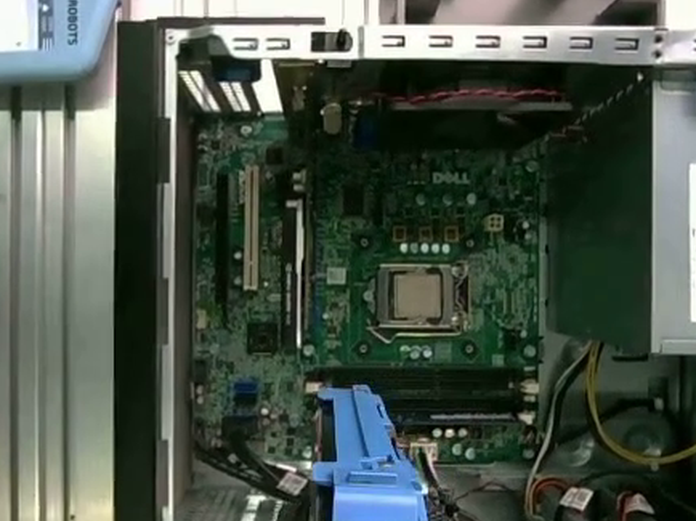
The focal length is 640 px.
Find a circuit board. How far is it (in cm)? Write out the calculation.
Location: (345, 258)
Edge pixels: (196, 288), (538, 288)
Size in the image = 538 - 196 = 342 px
Real size: about 24.1 cm
Depth = focal length * real size / size in the image = 640 * 24.1 / 342 = 45.1 cm
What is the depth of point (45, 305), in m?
0.47
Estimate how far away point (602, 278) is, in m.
0.37
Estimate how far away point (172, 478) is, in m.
0.30
